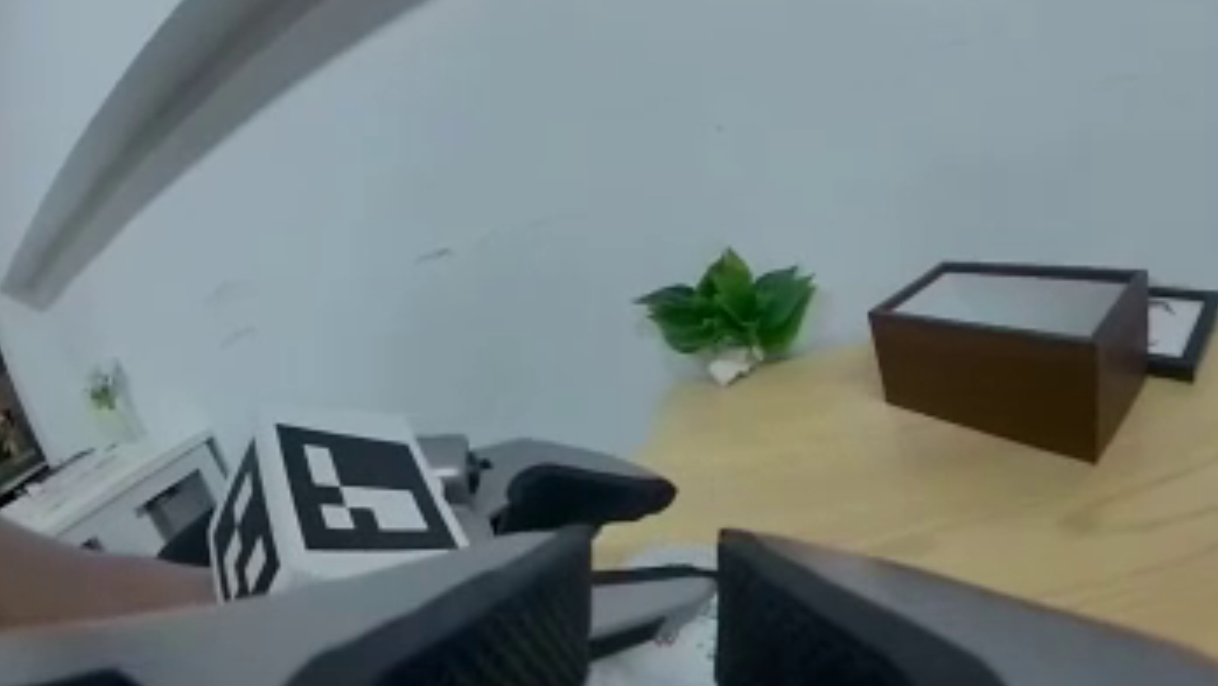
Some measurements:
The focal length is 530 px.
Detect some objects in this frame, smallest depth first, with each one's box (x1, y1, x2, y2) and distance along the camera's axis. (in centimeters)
- brown box: [872, 262, 1148, 462]; 31.4 cm
- green potted plant: [637, 248, 816, 385]; 61.3 cm

